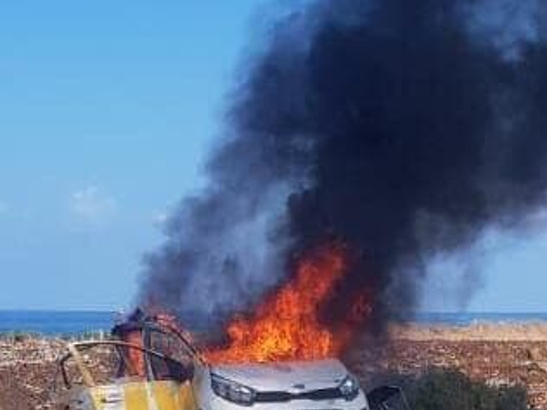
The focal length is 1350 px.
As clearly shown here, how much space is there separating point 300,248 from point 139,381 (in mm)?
5927

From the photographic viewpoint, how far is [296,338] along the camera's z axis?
1729 centimetres

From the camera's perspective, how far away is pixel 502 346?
45.1m

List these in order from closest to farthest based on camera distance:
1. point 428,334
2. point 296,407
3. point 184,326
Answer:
1. point 296,407
2. point 184,326
3. point 428,334

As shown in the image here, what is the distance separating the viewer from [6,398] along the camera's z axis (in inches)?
1008

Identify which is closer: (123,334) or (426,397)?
(123,334)

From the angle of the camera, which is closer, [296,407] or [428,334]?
[296,407]

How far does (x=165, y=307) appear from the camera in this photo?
1967 cm

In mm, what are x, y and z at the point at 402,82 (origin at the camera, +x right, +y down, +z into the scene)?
(1963, -1870, 20518)

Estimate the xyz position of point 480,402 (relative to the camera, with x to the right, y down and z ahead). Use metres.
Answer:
(3.04, 2.90, 19.78)

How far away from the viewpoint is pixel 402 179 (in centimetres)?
2065

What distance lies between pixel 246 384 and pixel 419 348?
28531 millimetres

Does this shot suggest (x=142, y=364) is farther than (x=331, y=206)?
No

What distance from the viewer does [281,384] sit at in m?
13.6

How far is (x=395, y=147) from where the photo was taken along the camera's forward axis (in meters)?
20.6

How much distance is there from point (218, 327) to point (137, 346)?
3510mm

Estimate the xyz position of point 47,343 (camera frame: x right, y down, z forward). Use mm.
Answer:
(-6877, 4218, 41164)

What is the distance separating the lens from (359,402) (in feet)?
45.5

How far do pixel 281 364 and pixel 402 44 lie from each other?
779 centimetres

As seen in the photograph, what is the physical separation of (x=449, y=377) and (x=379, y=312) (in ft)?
4.74

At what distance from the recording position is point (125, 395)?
13.8m

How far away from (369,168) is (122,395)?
7767mm

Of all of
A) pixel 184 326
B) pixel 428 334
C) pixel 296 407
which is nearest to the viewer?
pixel 296 407
